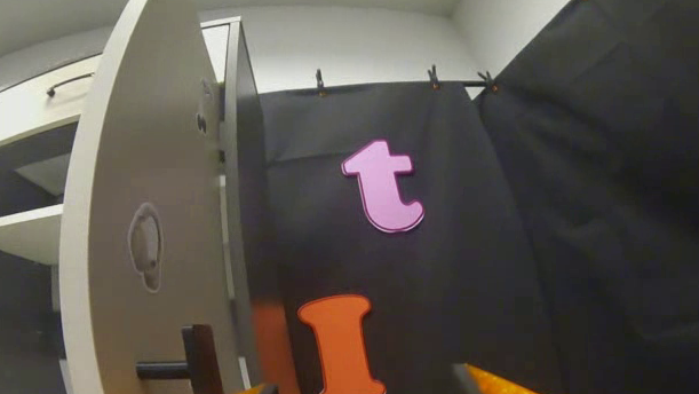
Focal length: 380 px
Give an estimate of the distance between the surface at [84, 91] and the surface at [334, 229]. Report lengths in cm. 62.1
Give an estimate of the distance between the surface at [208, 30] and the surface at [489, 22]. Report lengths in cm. 173.9
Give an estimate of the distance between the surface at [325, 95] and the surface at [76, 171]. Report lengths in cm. 96.1
